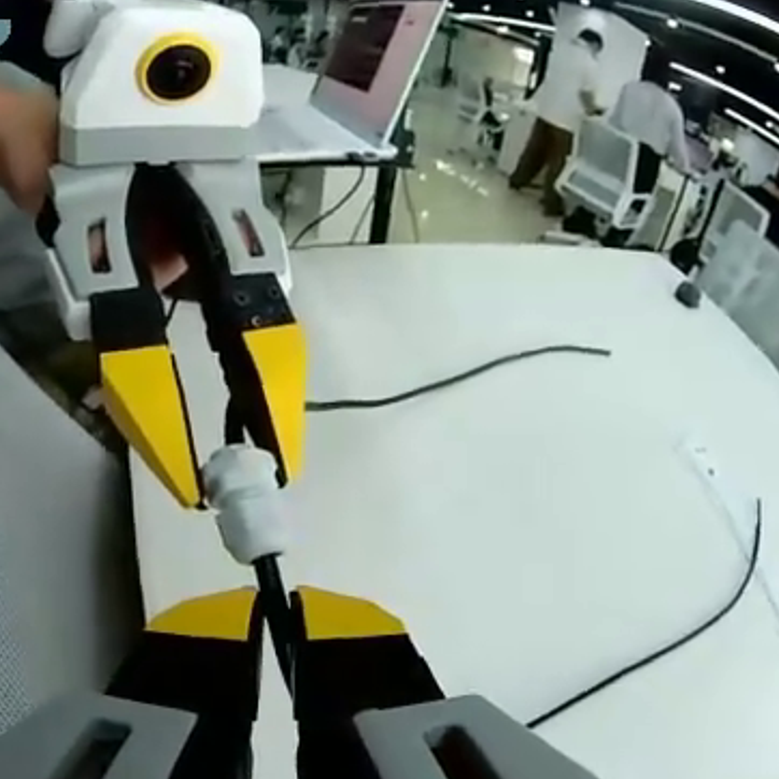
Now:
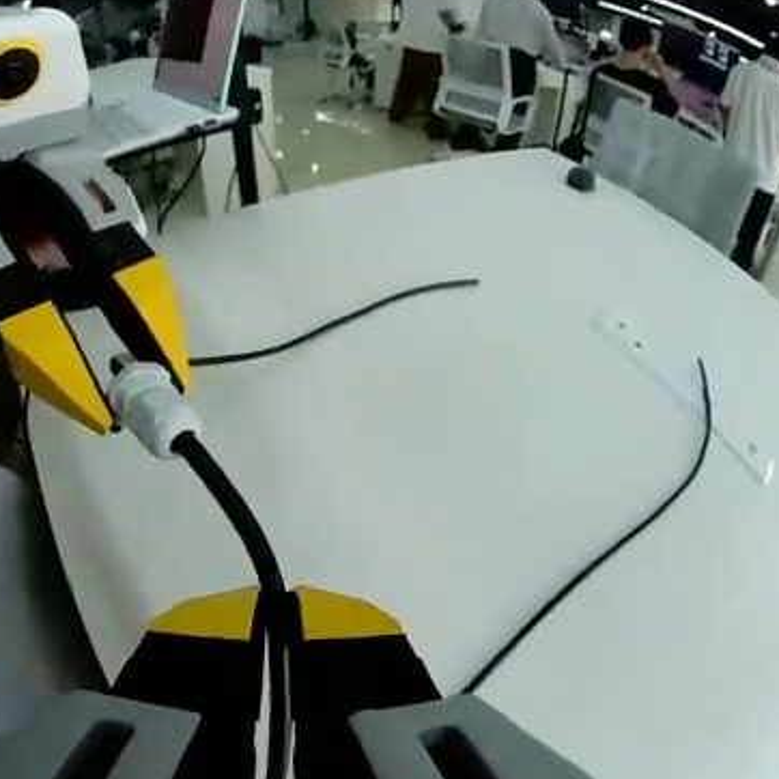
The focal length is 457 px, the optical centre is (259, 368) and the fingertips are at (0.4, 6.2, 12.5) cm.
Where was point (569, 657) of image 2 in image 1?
[581, 746]
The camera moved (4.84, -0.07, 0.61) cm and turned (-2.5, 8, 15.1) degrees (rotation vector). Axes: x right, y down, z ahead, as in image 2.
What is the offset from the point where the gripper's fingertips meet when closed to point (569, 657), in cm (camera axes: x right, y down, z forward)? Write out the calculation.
Same point in image 1: (581, 746)
Lens distortion: too large to triangulate
Depth by eye ~ 19.9 cm
Right of the camera ~ 20.0 cm
Down from the camera ~ 18.7 cm
Offset = (right, down, depth) - fingertips = (20.0, 18.7, 19.9) - (0.4, 6.2, 12.5) = (19.6, 12.5, 7.4) cm
Between the fingers? no
